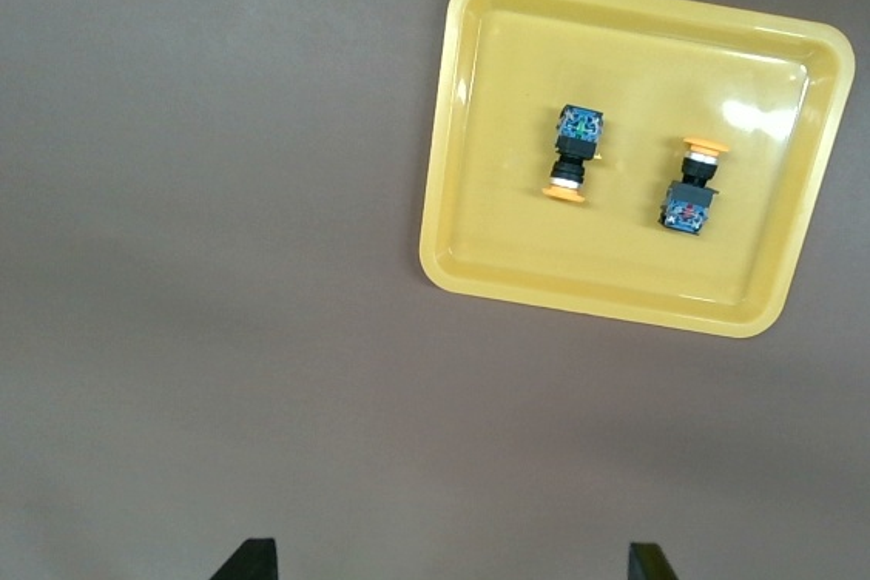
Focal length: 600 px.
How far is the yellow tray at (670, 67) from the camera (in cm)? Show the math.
Actual size ≈ 33.2 cm
Edges: (435, 123), (817, 187)
Apparent size = √((817 - 435)² + (187 - 123)²) = 387 px
Depth = focal length · actual size / apparent size = 600 · 33.2 / 387 = 51.5 cm
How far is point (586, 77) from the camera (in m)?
0.512
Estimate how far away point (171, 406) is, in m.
0.620
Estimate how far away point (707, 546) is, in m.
0.645
